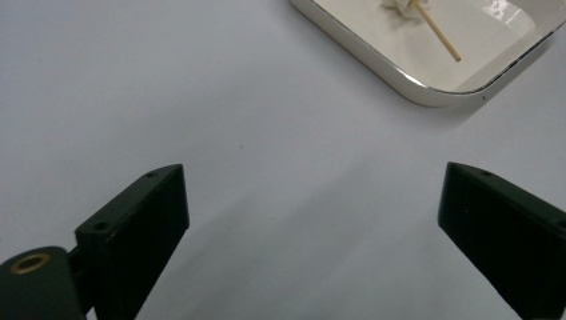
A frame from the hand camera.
Input: How far away does pixel (542,122) sit from the point where this was shot? Give it in centimeters. Reply in plain English.
Output: It's 16.1 cm away.
Input: Tell me which of pixel (361,232) and the skewer seen at (438,31) is more distant from the lens. Reply in plain English.
Output: The skewer seen at (438,31) is further away.
Input: Quick one: the tray seen at (401,83) nearer the lens than pixel (511,194)?
Output: no
Input: Please determine whether pixel (413,195) is closer to the camera than pixel (353,100).
Output: yes
Input: What's the distance from my viewpoint to pixel (154,18)? Give it in centimeters. Reply in plain English.
Output: Looks like 18.3 cm.
Input: Pixel (539,60) closer than 12 cm to the lens?
Output: no
Input: how far between the tray seen at (401,83) and the skewer seen at (438,31)
Give it in centimeters. Reply in plain English.
Output: roughly 6.6 cm
